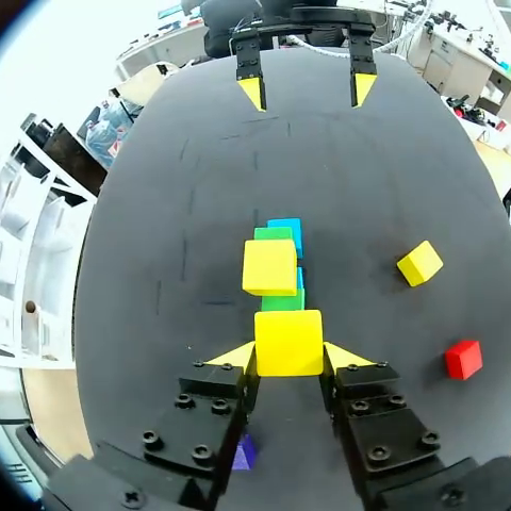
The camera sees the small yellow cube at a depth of 11 cm.
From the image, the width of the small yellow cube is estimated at 3 cm.
